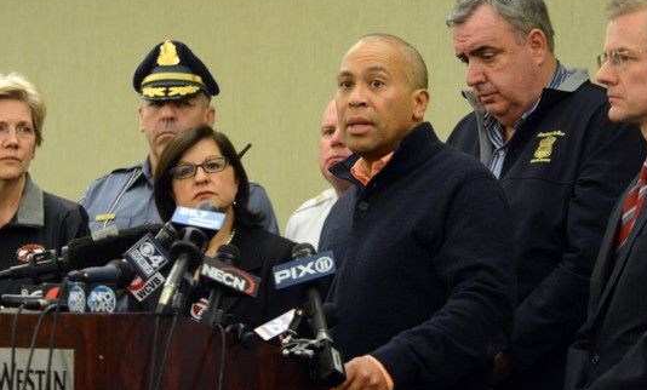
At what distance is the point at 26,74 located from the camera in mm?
13041

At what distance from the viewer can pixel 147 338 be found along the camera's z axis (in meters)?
4.92

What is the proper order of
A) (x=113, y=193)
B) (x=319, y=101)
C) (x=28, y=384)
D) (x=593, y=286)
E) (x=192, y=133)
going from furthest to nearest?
(x=319, y=101), (x=113, y=193), (x=192, y=133), (x=593, y=286), (x=28, y=384)

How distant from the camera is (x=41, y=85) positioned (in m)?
13.0

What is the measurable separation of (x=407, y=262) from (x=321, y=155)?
3.16 m

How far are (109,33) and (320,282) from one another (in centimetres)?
744

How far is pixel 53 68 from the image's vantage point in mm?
12973

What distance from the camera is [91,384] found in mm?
4957

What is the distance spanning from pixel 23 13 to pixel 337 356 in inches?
315

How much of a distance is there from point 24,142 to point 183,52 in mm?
1633

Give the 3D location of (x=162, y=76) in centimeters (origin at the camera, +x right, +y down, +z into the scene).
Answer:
(-53, -39, 944)

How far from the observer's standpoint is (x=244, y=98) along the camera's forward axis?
39.3 ft

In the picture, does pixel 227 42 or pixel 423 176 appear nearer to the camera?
pixel 423 176

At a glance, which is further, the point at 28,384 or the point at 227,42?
the point at 227,42

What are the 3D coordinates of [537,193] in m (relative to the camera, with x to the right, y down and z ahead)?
(0.53, 0.00, 7.13)

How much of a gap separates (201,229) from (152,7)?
295 inches

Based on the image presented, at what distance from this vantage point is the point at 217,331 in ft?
16.6

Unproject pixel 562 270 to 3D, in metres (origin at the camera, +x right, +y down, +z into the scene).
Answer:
(0.58, 0.18, 6.90)

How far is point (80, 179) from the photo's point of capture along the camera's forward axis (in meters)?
12.9

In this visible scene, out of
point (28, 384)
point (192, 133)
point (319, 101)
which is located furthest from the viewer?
point (319, 101)

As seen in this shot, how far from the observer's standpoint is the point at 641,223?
598cm

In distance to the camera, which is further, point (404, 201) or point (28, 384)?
point (404, 201)

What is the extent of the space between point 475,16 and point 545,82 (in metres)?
0.26
